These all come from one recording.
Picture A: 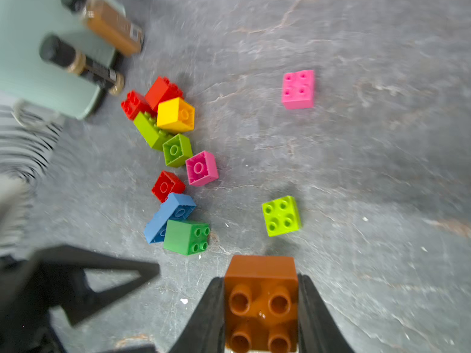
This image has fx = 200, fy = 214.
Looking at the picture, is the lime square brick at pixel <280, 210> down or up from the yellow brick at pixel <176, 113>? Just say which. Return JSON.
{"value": "down"}
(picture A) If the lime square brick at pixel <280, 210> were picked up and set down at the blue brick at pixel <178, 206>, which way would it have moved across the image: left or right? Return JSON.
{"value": "left"}
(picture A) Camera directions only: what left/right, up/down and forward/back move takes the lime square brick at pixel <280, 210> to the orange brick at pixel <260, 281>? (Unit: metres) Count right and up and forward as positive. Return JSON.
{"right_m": -0.020, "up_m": -0.007, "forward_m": -0.116}
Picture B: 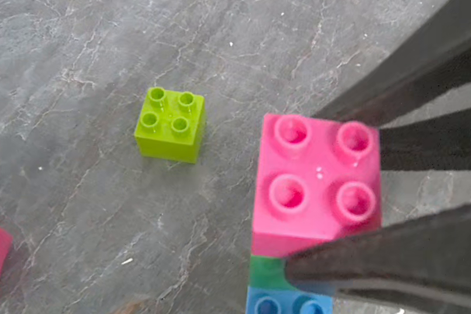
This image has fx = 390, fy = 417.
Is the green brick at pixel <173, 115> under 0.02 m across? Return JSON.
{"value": false}
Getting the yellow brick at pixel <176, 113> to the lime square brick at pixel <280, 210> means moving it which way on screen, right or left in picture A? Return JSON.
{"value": "right"}
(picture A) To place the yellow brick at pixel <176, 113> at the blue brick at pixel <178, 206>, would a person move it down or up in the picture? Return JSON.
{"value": "down"}
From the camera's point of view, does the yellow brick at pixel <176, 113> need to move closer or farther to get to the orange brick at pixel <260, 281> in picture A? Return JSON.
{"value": "closer"}
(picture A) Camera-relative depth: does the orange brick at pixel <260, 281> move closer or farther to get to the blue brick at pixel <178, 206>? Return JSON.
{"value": "farther"}
